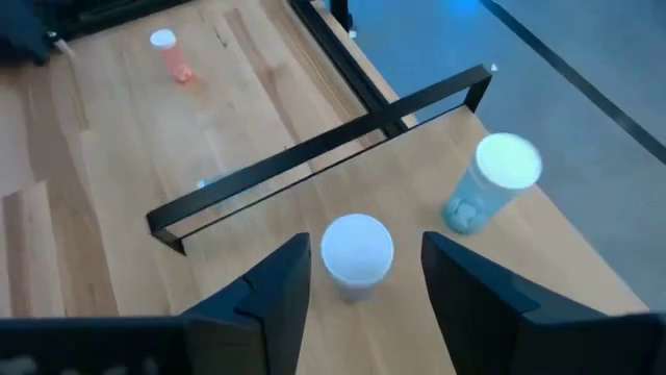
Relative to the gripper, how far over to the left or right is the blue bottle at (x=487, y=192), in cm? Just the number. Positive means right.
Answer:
5.1
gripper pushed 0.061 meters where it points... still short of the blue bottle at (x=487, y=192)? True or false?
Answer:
False
